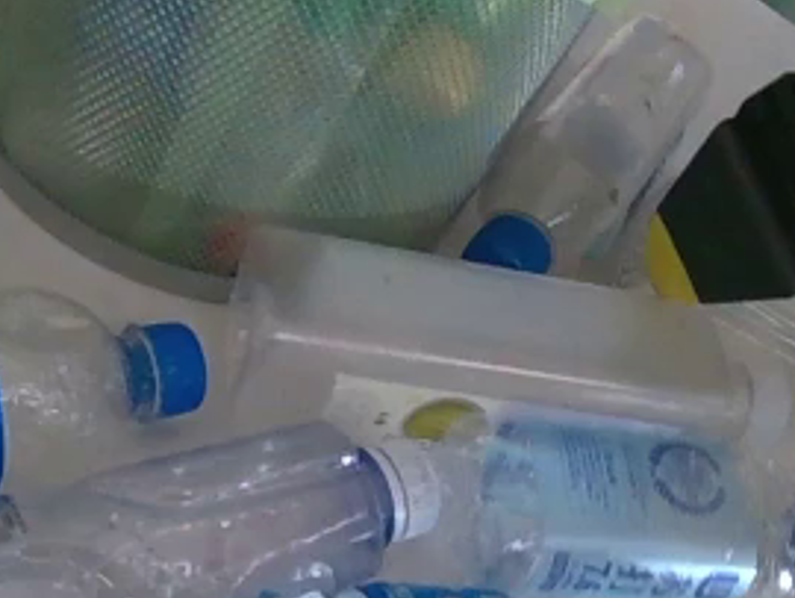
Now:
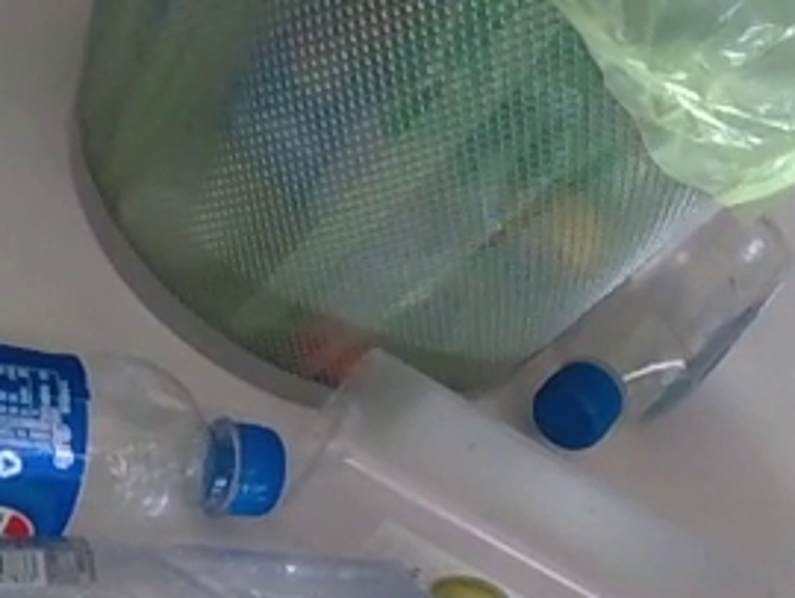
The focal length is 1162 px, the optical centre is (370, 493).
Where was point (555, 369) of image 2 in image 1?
[479, 225]
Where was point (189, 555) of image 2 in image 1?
[115, 477]
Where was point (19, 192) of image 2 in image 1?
out of view
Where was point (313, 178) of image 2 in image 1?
[167, 65]
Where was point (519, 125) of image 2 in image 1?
out of view
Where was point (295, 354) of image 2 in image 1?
[209, 258]
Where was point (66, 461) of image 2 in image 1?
out of view
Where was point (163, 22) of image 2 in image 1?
out of view
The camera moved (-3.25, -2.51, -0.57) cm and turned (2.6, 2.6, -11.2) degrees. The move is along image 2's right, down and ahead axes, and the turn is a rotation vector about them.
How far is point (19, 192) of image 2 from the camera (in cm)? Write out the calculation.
In image 1: out of view, so can't triangulate
Depth by eye ≈ 41.7 cm
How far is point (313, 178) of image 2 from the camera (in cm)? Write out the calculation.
In image 1: (167, 65)
Lens distortion: small
Corrected for the turn = (167, 65) rotated by (-2.6, -2.6, 11.2) degrees = (198, 85)
Parallax in x = 198 - 313 = -115 px
Pixels from centre = 198 - 370 = -172 px
Depth = (focal length · move right - pixels from centre · move ahead) / parallax = (1162 · (-3.25) - (-172) · (-0.57)) / (-115) = (-3776.5 - 98.04) / (-115) = -3874.54 / (-115) = 33.7 cm
